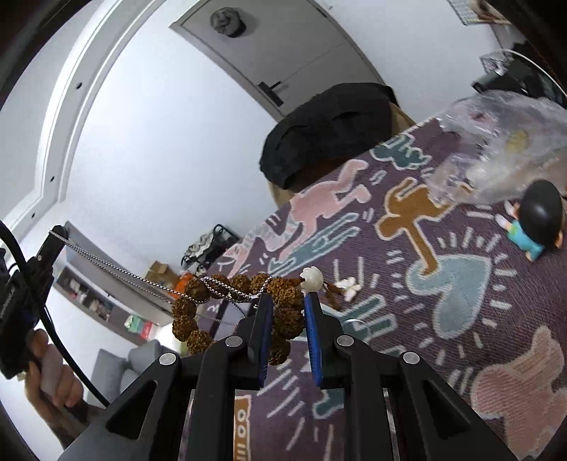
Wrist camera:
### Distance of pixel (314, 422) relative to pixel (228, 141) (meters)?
Roughly 1.748 meters

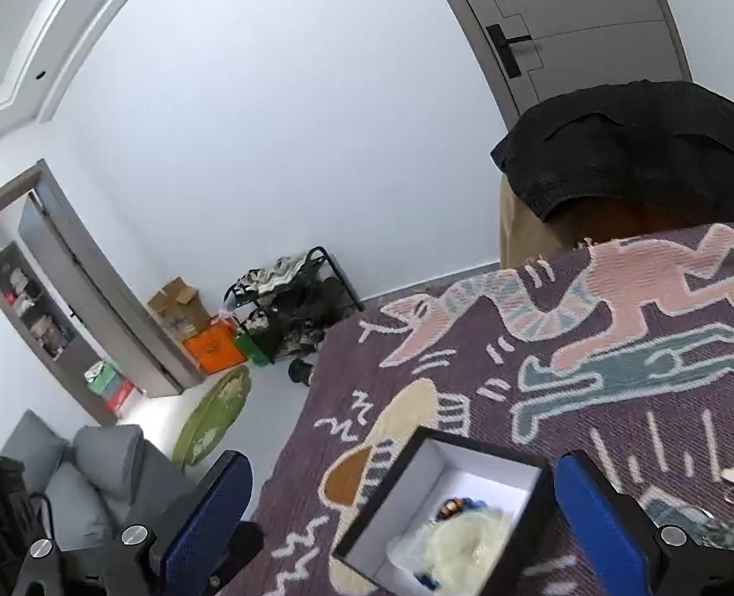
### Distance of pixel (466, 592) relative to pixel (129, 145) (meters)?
Roughly 2.428 meters

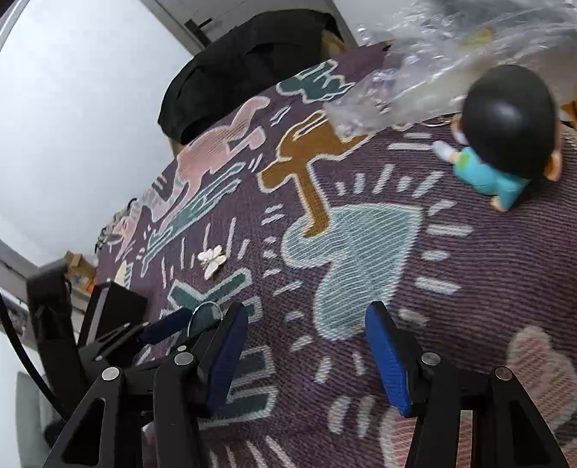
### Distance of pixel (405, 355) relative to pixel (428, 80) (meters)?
Roughly 0.173 meters

